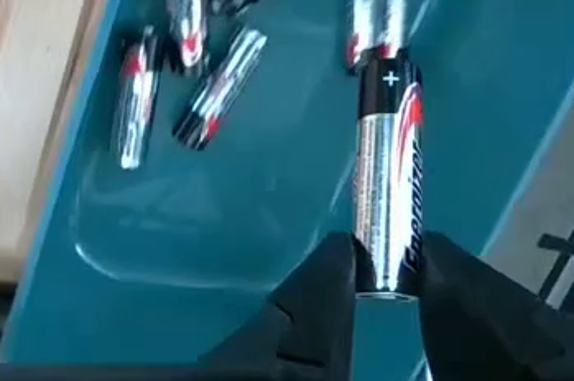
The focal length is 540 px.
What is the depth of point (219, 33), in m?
0.200
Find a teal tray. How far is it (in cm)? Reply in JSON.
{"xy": [173, 238], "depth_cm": 23.0}
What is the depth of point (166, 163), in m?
0.215
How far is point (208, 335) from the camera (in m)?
0.214
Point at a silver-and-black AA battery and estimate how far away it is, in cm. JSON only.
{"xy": [221, 86], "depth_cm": 20.6}
